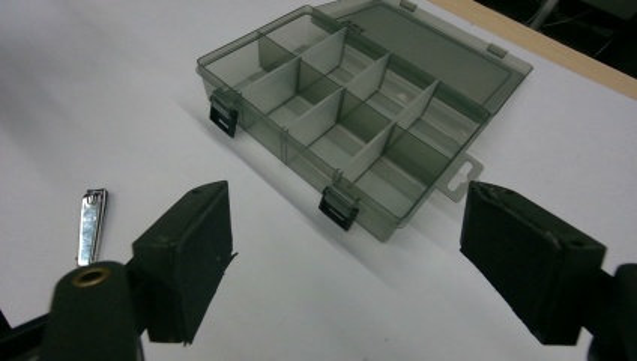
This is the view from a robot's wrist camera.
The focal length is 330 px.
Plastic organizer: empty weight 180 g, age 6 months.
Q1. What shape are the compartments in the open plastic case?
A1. The compartments are rectangular.

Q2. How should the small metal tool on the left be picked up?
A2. Gently pinch it across its narrow sides.

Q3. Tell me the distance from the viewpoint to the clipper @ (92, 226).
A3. The range from the camera to the clipper @ (92, 226) is 8.3 inches.

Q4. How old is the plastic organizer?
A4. 6 months

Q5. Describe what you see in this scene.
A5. A translucent grey-green plastic organizer lies open and empty on a white surface, with its lid folded back. A shiny nail clipper lies to the left. The two dark jaws of a gripper reach in from the lower left and right.

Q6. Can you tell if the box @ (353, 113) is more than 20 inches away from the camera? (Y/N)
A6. N

